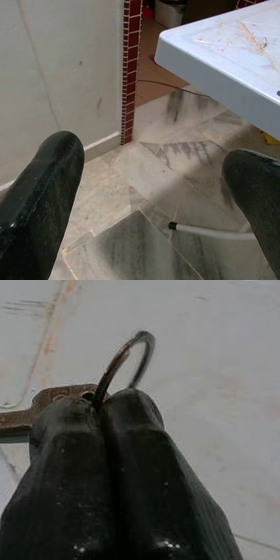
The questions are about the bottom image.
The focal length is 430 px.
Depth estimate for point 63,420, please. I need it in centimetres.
9.6cm.
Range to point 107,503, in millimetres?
68mm.
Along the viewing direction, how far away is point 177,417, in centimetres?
12.1cm.
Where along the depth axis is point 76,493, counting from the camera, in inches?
2.6in.
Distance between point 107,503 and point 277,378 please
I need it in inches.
3.5in.
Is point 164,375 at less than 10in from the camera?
Yes.
